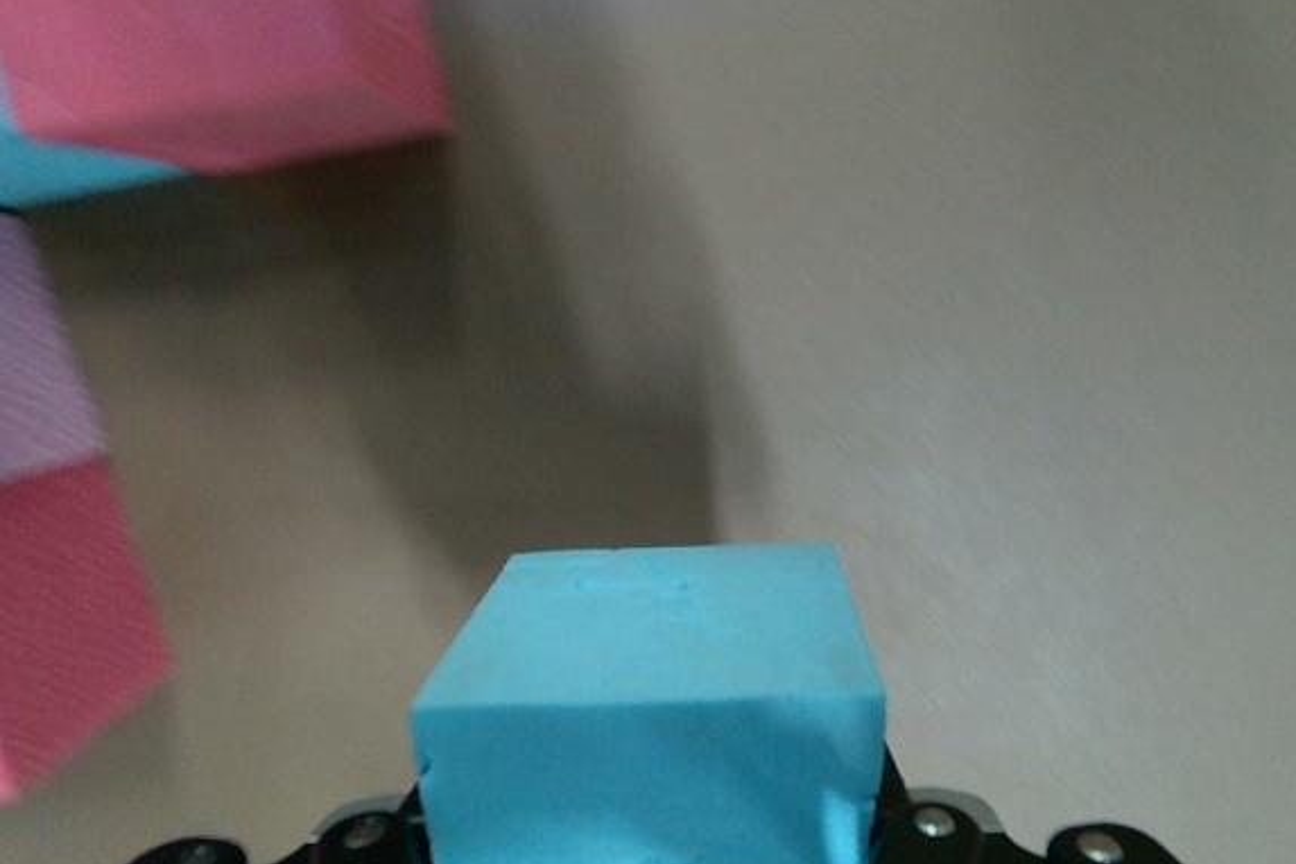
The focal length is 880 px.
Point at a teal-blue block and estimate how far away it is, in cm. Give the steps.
Position in the image: (650, 722)
Edge pixels: (417, 749), (883, 749)
Size in pixels = 883 - 417 = 466 px
True size ~ 5.9 cm
Distance = focal length * true size / size in pixels = 880 * 5.9 / 466 = 11.1 cm
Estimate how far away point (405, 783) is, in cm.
23.1
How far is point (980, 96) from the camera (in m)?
0.210
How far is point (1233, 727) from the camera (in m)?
0.239
